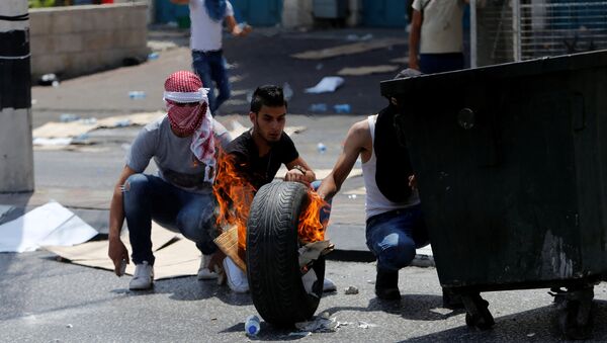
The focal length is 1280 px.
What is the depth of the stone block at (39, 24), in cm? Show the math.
Edge pixels: (40, 9), (40, 34)
Real size ≈ 31.1 cm
Size in the image = 34 - 9 = 25 px
Depth = focal length × real size / size in the image = 1280 × 31.1 / 25 = 1592.3 cm
